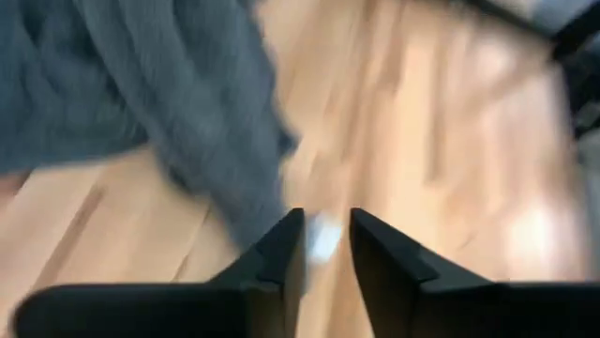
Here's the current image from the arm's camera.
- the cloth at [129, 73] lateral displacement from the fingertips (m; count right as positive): -0.13
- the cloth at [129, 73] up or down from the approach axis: up
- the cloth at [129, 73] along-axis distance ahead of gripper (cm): 12
